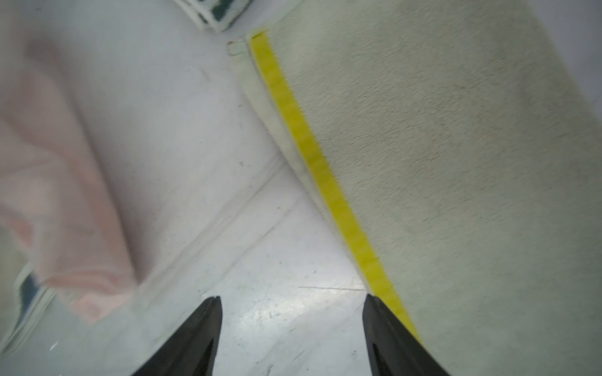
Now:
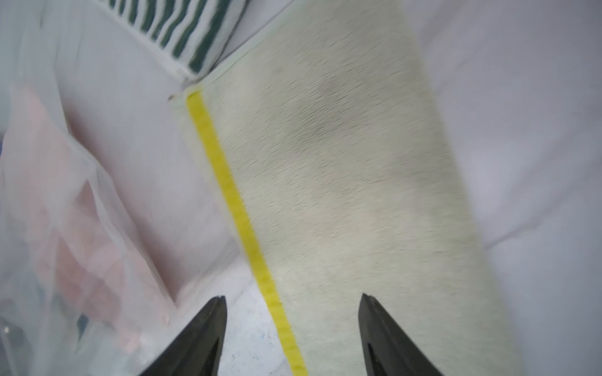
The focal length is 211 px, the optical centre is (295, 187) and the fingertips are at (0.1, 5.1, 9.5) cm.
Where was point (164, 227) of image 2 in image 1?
[149, 190]
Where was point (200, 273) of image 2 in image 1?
[185, 243]
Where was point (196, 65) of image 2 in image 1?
[219, 12]
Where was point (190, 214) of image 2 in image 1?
[184, 174]
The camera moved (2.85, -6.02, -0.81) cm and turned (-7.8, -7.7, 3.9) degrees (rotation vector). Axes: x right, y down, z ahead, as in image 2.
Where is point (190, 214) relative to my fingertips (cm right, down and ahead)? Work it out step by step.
In image 1: (184, 174)
Lens distortion: small
With the camera's turn undone = (184, 174) rotated by (7.8, 7.7, -3.9) degrees = (215, 153)
Shift in y = 153 − 214 = -61 px
Pixels from centre = 153 − 187 = -34 px
Depth = (focal length × move down − pixels from centre × move ahead) ÷ shift = (211 × (-6.02) − (-34) × (-0.81)) ÷ (-61) = (-1270.22 − 27.54) ÷ (-61) = -1297.76 ÷ (-61) = 21.3 cm
Right of the camera ≈ -10.5 cm
Down from the camera ≈ 2.5 cm
Offset = (right, down, depth) − fingertips = (-10.5, 2.5, 21.3) − (0.1, 5.1, 9.5) = (-10.6, -2.6, 11.8) cm
Would closing now pinch that exact spot? no
